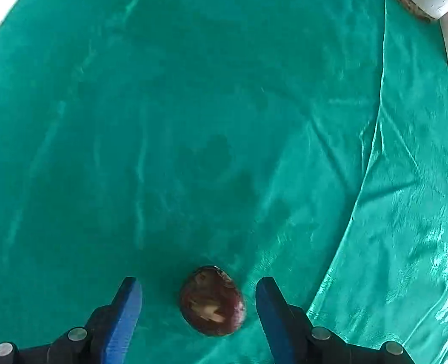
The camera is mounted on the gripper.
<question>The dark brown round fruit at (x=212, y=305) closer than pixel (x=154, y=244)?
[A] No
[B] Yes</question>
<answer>B</answer>
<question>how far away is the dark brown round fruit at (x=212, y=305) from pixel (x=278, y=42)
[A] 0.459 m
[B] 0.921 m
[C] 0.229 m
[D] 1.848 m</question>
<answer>C</answer>
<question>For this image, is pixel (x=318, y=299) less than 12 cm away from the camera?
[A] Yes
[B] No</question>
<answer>B</answer>
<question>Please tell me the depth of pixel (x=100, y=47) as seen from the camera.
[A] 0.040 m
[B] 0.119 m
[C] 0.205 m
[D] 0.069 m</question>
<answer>C</answer>
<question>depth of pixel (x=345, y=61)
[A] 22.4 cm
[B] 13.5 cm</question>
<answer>A</answer>
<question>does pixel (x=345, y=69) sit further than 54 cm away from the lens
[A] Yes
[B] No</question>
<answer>B</answer>
